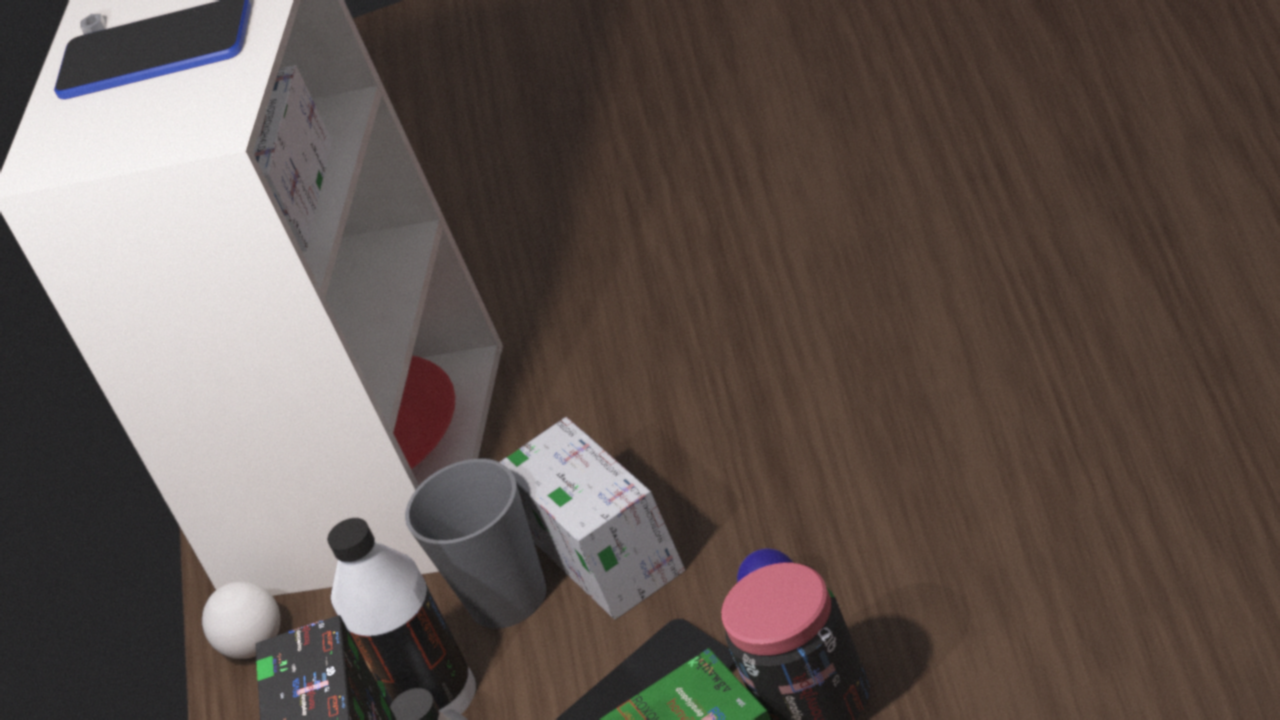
(1) So how far away from us is the bottle at (396, 618) in this picture in cm? A rough figure will do.
Solution: approximately 230 cm
(2) Quick one: the box at (593, 518) or the spot at (177, 622), which is farther out from the camera?
Solution: the spot at (177, 622)
(3) Tell me the distance from the viewpoint to the nut at (92, 23). [cm] A rough figure will do.
Solution: approximately 242 cm
(4) Give me the depth of the jar at (794, 645). [cm] A rough figure will do.
Solution: approximately 218 cm
